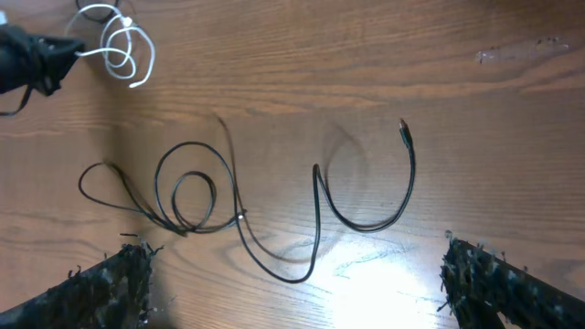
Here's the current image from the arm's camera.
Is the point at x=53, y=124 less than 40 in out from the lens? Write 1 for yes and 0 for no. 1
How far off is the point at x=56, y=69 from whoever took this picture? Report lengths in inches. 19.0
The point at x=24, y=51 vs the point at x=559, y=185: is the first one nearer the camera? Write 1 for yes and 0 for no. 0
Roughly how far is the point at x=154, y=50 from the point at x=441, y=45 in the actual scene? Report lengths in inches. 18.2
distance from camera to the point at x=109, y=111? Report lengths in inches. 22.9
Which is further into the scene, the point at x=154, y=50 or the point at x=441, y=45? point at x=154, y=50
